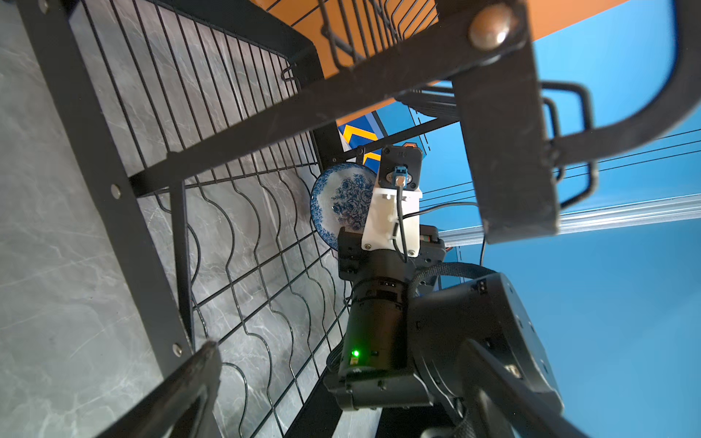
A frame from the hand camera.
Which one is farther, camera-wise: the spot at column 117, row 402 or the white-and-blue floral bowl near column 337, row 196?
When the spot at column 117, row 402 and the white-and-blue floral bowl near column 337, row 196 are compared by camera distance, the farther is the white-and-blue floral bowl near column 337, row 196.
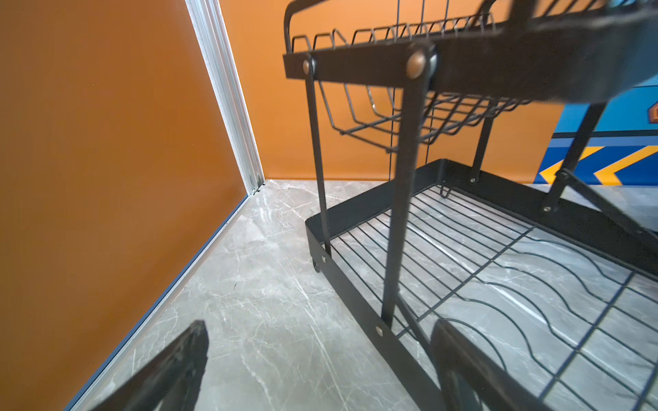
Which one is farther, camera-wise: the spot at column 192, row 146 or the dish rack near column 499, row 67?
When the spot at column 192, row 146 and the dish rack near column 499, row 67 are compared by camera distance, the farther is the spot at column 192, row 146.
